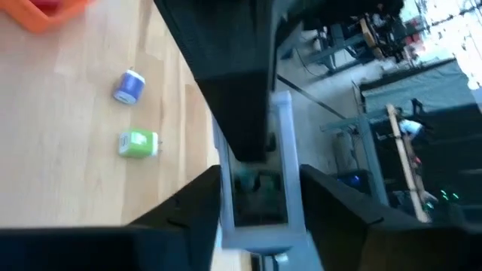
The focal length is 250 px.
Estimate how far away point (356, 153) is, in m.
3.023
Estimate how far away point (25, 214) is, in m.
0.233
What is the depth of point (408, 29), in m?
3.219
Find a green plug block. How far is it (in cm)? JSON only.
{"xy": [138, 140], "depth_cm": 30.5}
